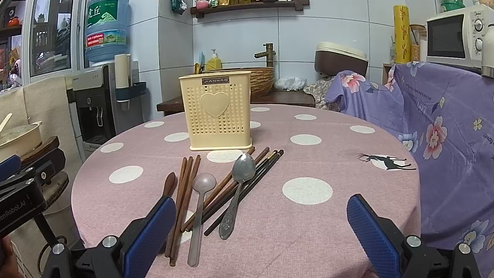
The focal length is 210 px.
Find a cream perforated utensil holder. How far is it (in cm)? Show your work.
Pixel: (217, 100)
Edges: (185, 112), (250, 109)
Apparent size = √((250 - 185)² + (112 - 109)²) = 65 px
Physical size ≈ 13.0 cm
Distance from the camera = focal length · physical size / apparent size = 210 · 13.0 / 65 = 42.0 cm
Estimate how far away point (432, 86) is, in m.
0.625
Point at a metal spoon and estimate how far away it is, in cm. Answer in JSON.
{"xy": [243, 169], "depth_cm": 31.1}
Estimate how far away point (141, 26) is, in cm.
94.2
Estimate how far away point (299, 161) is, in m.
0.376
